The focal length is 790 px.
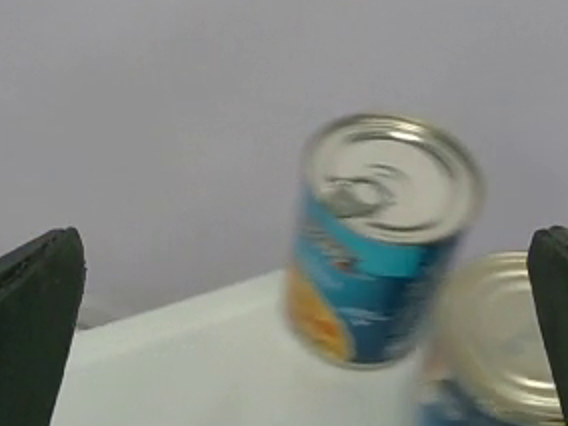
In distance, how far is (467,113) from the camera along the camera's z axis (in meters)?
0.55

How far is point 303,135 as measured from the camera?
618mm

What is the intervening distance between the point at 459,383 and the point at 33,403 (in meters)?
0.21

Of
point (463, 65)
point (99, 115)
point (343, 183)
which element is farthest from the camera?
point (99, 115)

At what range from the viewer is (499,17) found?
50.3cm

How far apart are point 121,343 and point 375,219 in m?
0.16

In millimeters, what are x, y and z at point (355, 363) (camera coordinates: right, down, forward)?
(38, 78, 421)

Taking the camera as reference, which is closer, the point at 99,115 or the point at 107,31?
the point at 107,31

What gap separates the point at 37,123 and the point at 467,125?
15.58 inches

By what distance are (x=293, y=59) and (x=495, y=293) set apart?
30.9 cm

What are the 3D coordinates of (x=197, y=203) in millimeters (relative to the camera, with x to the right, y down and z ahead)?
(-77, -10, 707)

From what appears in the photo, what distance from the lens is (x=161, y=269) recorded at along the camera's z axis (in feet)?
2.56

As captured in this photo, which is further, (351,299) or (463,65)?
(463,65)

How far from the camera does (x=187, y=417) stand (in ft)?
1.30

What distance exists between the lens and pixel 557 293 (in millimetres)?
132

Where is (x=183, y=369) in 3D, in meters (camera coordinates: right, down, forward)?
(-0.052, 0.080, 0.418)

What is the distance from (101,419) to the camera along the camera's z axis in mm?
391

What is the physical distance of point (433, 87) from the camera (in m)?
0.55

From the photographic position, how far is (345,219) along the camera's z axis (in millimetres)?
355

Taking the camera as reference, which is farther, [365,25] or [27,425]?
[365,25]

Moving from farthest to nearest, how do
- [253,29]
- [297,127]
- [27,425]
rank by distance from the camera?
1. [297,127]
2. [253,29]
3. [27,425]

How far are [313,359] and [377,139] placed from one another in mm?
125

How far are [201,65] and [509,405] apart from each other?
40.4 cm
